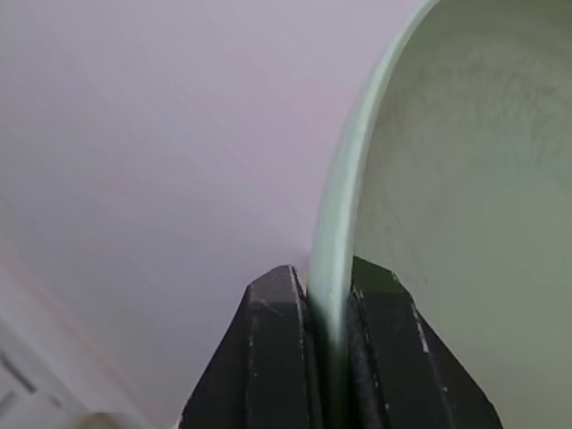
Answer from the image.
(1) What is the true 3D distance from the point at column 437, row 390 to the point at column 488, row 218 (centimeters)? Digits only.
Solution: 9.3
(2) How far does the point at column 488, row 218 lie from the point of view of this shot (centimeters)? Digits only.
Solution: 15.0
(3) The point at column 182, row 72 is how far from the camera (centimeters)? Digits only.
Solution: 85.3
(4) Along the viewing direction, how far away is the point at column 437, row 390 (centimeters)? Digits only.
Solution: 6.5
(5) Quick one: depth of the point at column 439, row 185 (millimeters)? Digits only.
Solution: 138
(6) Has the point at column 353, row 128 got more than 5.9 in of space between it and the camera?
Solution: no
